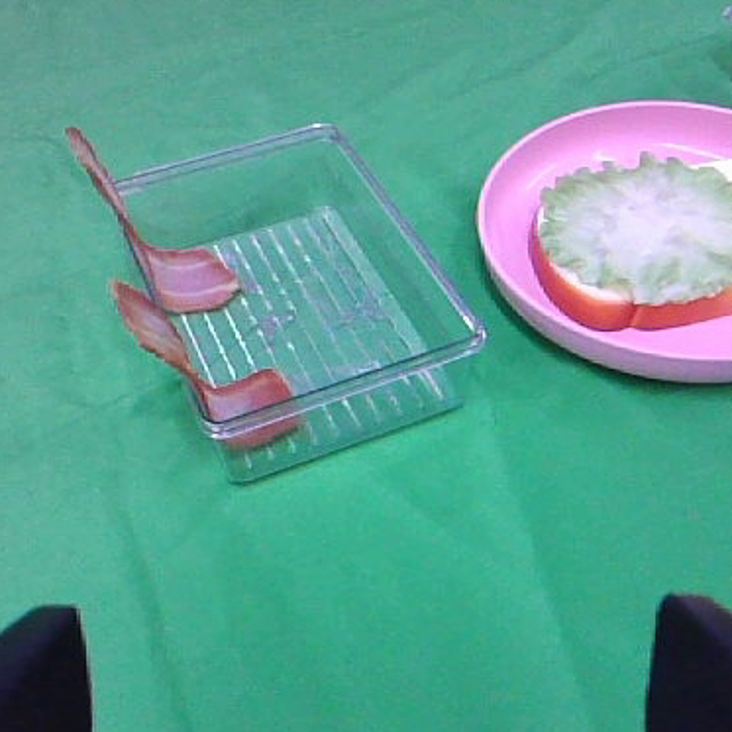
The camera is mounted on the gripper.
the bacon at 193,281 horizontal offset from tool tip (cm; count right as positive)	-9
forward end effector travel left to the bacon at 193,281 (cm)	42
